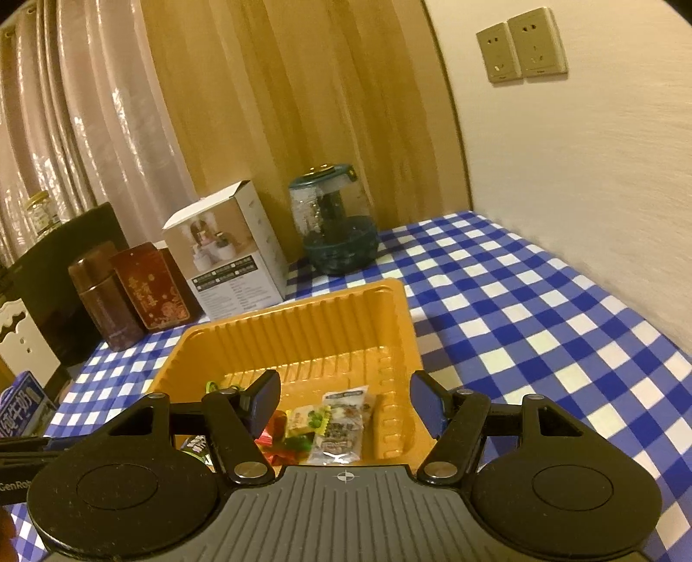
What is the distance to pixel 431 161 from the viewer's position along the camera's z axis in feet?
1.869

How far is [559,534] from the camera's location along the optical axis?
3.3cm

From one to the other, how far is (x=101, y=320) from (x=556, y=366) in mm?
703

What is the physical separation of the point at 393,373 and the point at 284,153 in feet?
1.396

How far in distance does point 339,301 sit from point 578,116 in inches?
13.87

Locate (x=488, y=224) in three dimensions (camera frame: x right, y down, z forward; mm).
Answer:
(259, -134, 537)

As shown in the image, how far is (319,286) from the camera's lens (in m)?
0.513

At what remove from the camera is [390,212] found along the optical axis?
0.611m

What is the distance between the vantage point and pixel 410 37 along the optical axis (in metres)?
0.444

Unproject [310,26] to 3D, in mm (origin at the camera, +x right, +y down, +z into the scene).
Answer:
(-62, -480, 417)

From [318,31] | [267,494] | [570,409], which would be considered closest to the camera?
[267,494]

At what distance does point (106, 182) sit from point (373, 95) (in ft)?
4.651

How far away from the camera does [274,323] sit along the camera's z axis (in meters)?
0.359

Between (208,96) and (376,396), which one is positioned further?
(208,96)

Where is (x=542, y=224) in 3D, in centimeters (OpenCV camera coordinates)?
(29.4, -11.0, 40.9)

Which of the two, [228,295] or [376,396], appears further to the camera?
[228,295]

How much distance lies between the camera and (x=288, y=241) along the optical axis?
0.605m

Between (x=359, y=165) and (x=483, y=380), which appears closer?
(x=483, y=380)

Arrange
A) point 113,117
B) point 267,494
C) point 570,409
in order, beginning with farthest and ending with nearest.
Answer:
point 113,117, point 570,409, point 267,494

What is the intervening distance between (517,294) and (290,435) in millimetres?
301

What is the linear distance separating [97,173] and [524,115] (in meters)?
1.701

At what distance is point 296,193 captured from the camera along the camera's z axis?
463 millimetres

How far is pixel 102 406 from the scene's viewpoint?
0.383 meters
